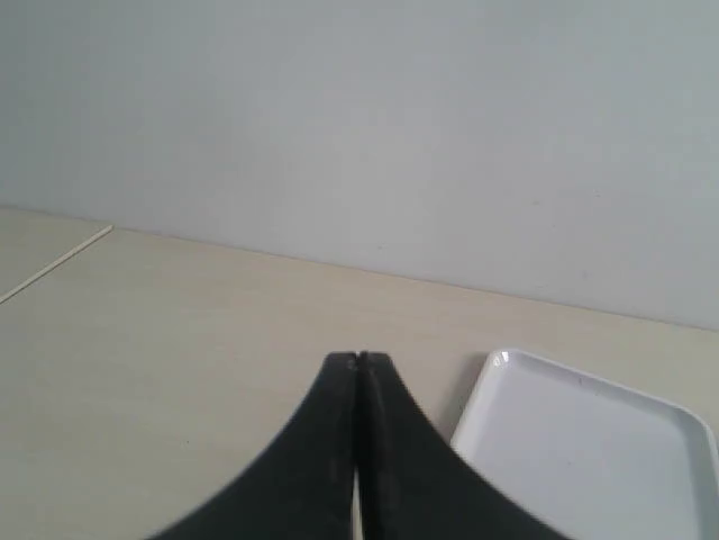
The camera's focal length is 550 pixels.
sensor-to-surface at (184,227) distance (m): 0.700
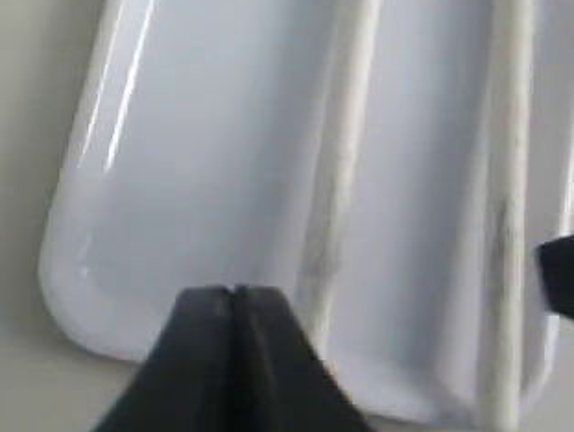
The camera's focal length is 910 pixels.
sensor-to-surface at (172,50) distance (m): 0.341
